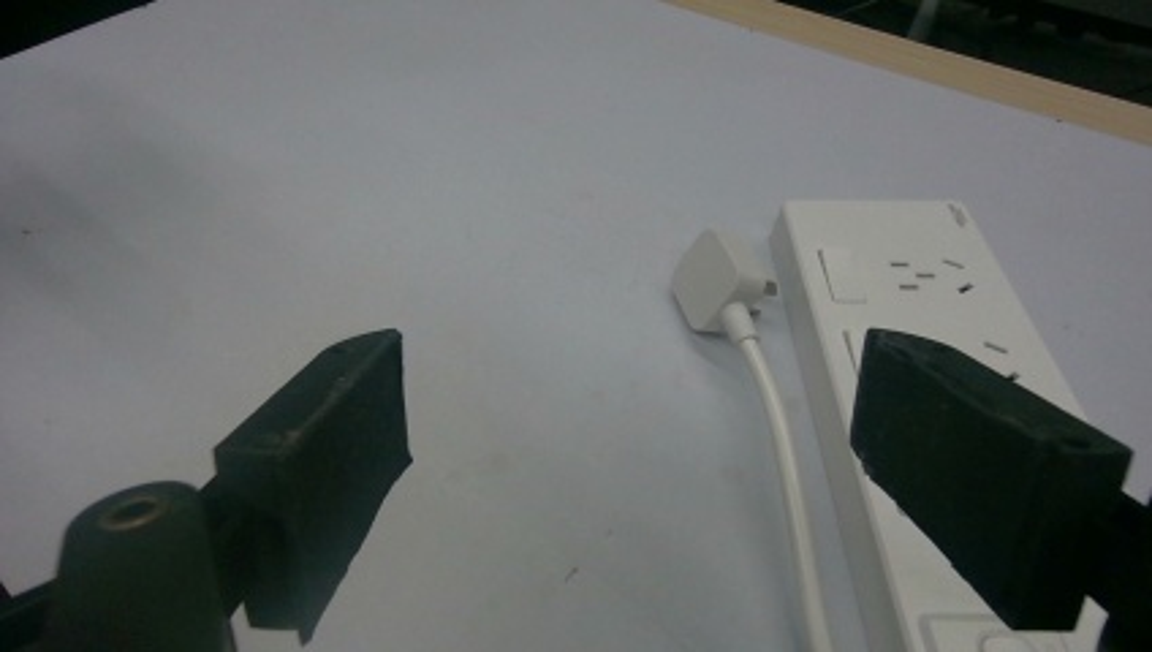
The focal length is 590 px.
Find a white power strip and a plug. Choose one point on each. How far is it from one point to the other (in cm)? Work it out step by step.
White power strip: pixel (887, 264), depth ≈ 25.4 cm
Plug: pixel (721, 278), depth ≈ 24.3 cm
Difference across the image ≈ 7.5 cm
Depth difference = 25.4 - 24.3 = 1.1 cm
Total distance = sqrt(difference across the image^2 + depth difference^2) = sqrt(7.5^2 + 1.1^2) = 7.6 cm
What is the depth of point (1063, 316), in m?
0.266
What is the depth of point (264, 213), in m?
0.315
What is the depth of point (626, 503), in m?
0.216
